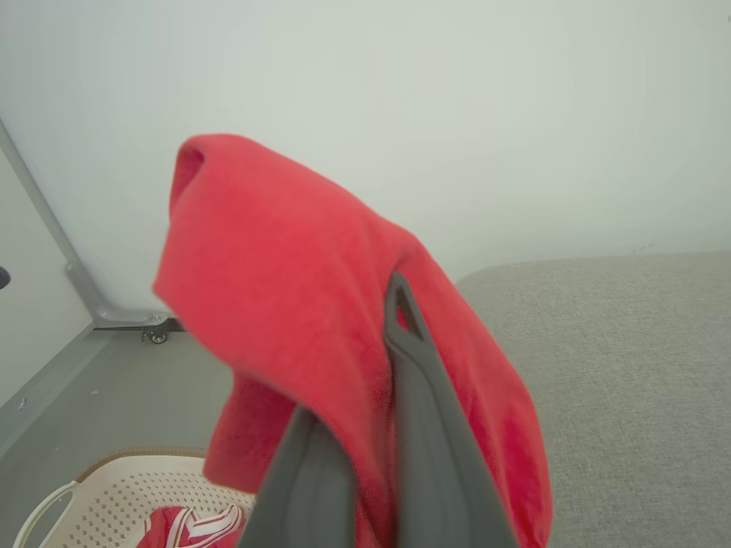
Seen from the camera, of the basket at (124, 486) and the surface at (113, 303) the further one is the surface at (113, 303).
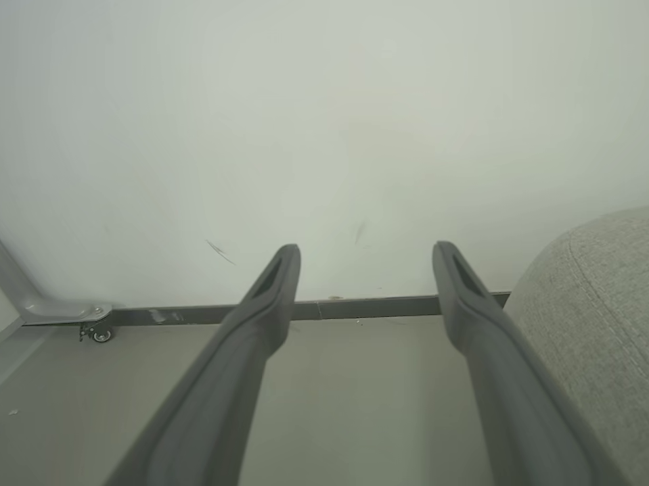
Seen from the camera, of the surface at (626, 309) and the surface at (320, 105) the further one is the surface at (320, 105).
